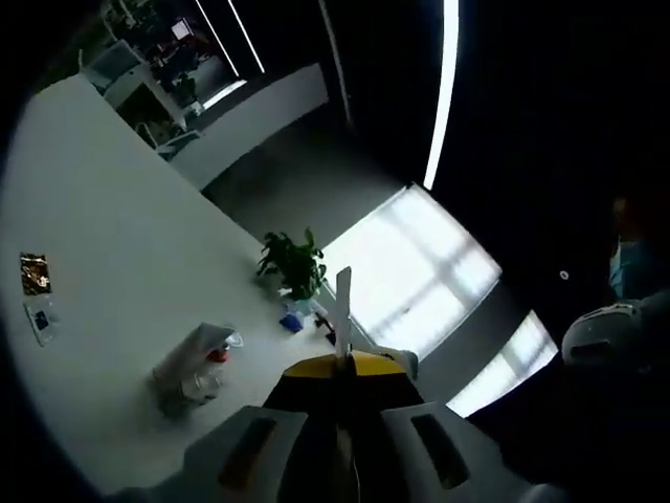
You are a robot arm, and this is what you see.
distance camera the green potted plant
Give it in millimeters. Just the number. 1074
